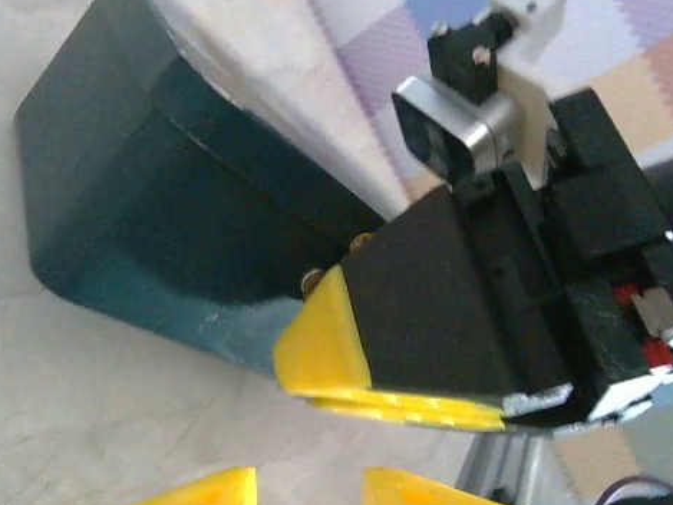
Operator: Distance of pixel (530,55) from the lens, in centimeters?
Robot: roughly 18.8 cm
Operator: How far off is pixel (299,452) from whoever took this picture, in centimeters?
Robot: roughly 28.7 cm
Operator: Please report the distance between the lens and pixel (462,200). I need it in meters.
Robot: roughly 0.159 m
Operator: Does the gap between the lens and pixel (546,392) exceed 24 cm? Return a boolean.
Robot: false
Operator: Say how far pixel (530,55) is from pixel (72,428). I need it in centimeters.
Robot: roughly 20.0 cm
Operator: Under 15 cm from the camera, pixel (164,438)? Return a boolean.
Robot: false
